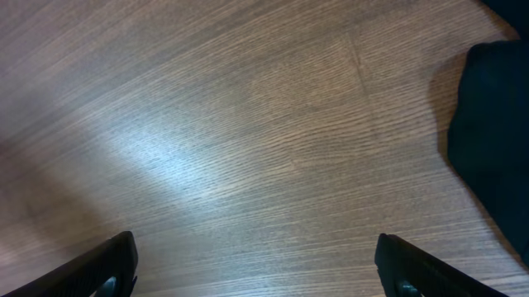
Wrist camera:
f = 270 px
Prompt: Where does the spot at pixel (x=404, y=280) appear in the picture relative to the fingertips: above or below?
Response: Below

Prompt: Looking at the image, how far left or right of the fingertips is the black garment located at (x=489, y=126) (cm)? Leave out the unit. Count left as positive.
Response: -16.2

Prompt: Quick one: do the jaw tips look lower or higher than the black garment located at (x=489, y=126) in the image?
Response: Lower

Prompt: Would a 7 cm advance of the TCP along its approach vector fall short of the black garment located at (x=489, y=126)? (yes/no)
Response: Yes

